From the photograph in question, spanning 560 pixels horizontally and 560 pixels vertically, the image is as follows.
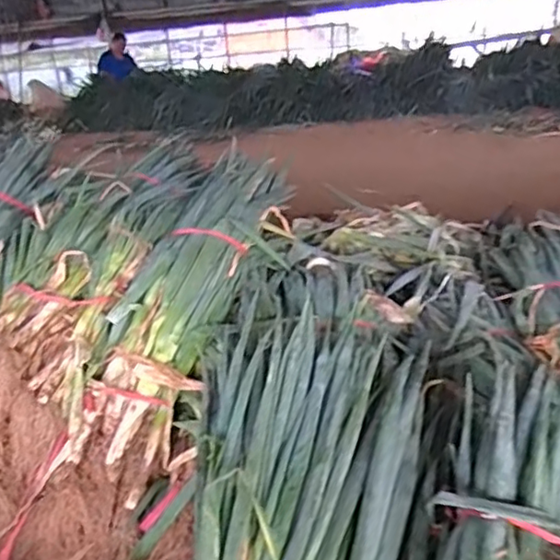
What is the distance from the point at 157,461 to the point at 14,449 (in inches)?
9.35

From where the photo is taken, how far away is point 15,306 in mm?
1136

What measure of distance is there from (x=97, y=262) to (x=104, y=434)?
349 mm

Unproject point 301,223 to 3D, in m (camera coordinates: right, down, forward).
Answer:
(0.078, -0.204, 2.148)

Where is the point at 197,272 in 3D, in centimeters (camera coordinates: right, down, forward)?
(-16.7, -1.6, 120.4)

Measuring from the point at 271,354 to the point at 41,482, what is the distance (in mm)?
425

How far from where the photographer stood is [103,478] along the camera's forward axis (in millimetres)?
959

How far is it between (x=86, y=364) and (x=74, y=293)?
16.7 cm

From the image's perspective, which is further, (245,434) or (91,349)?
(91,349)

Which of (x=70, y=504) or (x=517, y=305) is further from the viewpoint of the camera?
(x=517, y=305)

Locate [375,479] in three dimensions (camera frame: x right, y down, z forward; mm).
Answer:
(138, 288, 859)

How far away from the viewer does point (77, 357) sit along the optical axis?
1054 mm

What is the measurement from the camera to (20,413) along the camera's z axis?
3.275 feet

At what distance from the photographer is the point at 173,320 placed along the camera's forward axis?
115.3 centimetres

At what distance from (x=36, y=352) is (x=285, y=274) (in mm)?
650

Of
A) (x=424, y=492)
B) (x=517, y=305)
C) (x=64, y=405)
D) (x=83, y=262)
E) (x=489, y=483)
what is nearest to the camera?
(x=489, y=483)

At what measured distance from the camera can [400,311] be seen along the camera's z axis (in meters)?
1.409

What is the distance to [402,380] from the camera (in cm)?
102.0

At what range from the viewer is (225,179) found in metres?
1.400

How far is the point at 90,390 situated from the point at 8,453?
0.166 m

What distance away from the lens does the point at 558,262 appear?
4.591 feet

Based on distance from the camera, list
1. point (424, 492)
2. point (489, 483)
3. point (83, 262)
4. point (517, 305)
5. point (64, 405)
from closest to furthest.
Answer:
point (489, 483)
point (424, 492)
point (64, 405)
point (83, 262)
point (517, 305)

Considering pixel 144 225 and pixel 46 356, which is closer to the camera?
pixel 46 356
